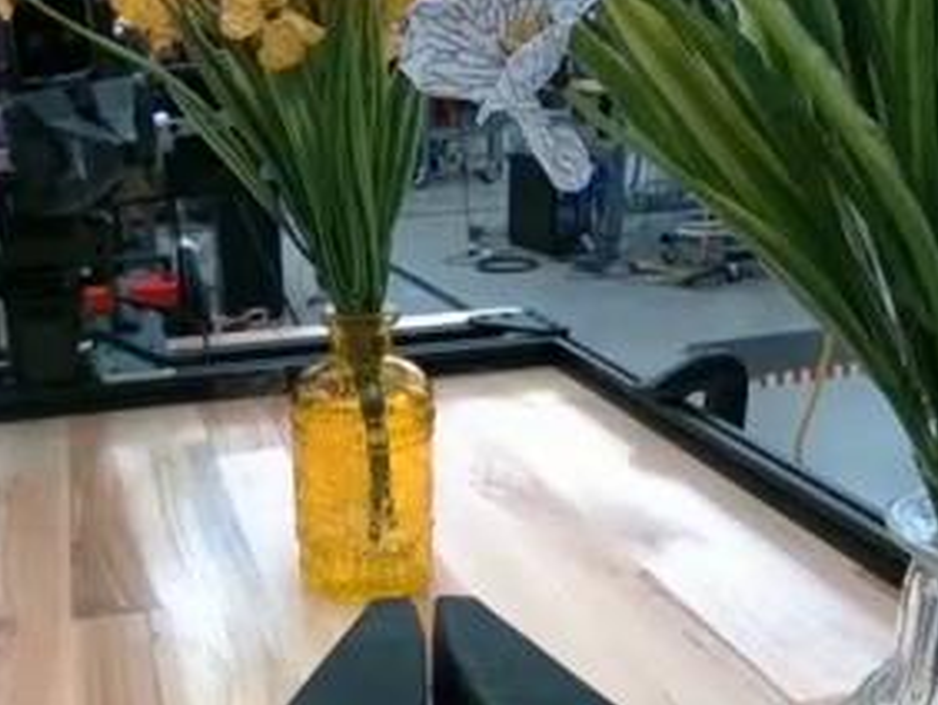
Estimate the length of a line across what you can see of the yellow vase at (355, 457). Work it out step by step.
Physical size ~ 6.5 cm
Opposite edges: (294, 457), (430, 457)
Size in pixels = 430 - 294 = 136 px
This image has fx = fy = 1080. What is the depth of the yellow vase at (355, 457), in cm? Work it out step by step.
Distance from the camera = focal length * physical size / size in pixels = 1080 * 6.5 / 136 = 51.6 cm
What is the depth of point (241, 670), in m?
0.48
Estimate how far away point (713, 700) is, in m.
0.44
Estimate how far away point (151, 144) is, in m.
0.57
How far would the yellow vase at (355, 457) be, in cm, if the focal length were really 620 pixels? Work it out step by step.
Distance from the camera = focal length * physical size / size in pixels = 620 * 6.5 / 136 = 29.6 cm
